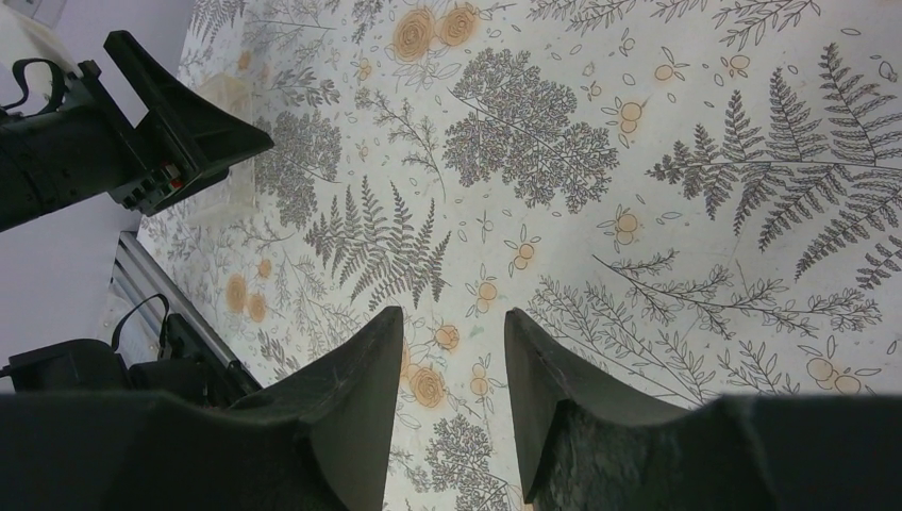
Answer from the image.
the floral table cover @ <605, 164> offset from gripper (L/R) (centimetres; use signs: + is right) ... 8.4
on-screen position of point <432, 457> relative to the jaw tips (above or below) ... below
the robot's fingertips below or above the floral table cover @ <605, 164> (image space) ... below
